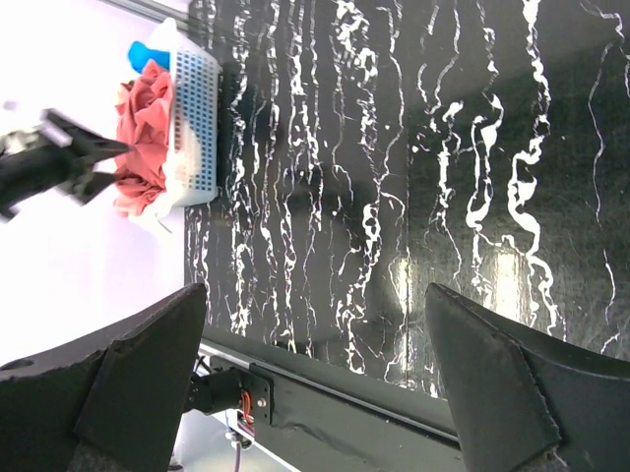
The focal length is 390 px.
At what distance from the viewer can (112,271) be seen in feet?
2.642

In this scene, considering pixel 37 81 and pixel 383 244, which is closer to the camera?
pixel 383 244

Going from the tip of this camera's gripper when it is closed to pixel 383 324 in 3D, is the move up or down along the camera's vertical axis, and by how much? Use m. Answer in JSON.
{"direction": "down", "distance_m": 0.077}

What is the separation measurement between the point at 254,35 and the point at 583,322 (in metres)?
0.629

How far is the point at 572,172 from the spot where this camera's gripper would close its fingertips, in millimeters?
262

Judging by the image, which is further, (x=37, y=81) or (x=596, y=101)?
(x=37, y=81)

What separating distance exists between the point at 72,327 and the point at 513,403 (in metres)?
0.870

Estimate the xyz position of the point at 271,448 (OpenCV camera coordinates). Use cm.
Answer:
(-7.3, 32.1, 58.8)

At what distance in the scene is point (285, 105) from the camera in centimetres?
58.0

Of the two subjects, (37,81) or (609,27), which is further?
(37,81)

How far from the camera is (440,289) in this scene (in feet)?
0.445

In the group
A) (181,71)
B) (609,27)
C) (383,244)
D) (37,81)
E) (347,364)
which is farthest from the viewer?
(37,81)

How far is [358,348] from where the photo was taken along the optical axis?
0.465 m

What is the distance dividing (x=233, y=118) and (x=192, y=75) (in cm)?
10.3

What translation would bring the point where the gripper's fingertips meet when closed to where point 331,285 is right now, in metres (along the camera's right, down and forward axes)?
(0.018, 0.040, 0.353)

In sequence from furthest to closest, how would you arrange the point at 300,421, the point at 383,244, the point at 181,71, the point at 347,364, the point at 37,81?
the point at 37,81 → the point at 181,71 → the point at 300,421 → the point at 347,364 → the point at 383,244

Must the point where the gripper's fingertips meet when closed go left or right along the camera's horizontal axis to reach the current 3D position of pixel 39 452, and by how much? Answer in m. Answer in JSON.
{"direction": "left", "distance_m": 0.045}

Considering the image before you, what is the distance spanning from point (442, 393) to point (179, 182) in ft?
1.698

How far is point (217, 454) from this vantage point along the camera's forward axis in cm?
72.4

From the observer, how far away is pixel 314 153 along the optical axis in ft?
1.737

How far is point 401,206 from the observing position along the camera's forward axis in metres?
0.422

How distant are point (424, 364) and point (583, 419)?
14.01 inches

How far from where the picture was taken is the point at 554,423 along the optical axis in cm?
6.9

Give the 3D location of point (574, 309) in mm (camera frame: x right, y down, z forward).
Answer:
(199, 54, 298)

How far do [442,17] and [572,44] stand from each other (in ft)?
0.441

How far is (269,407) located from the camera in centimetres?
58.6

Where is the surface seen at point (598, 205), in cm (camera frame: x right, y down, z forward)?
(21.1, -2.7, 28.7)
